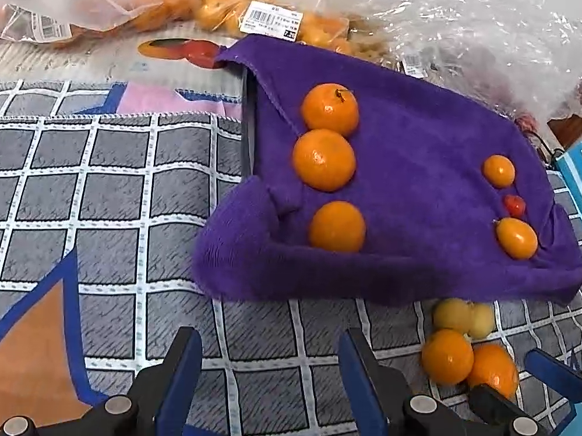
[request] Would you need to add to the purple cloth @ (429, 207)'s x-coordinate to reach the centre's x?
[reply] No
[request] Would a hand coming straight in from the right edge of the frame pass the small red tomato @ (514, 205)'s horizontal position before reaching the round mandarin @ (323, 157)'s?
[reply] Yes
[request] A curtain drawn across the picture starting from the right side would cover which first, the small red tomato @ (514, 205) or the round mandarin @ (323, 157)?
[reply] The small red tomato
